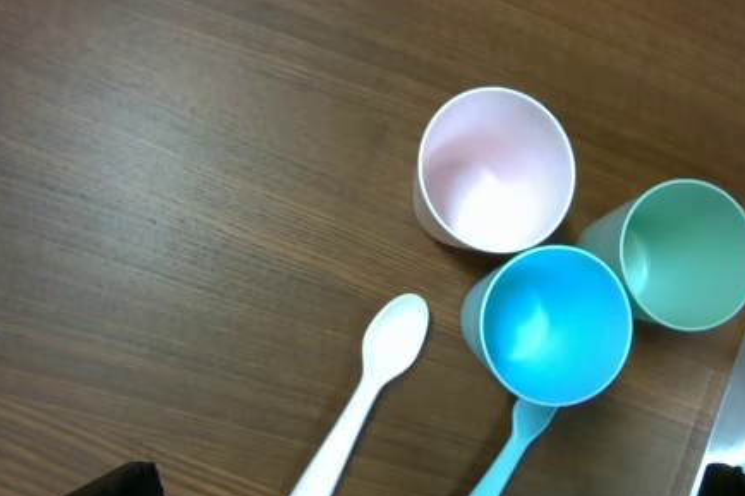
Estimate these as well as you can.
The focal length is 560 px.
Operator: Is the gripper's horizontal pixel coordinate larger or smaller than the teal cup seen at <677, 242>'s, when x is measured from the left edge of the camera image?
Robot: smaller
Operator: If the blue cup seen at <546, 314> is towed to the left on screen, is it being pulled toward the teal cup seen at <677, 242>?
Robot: no
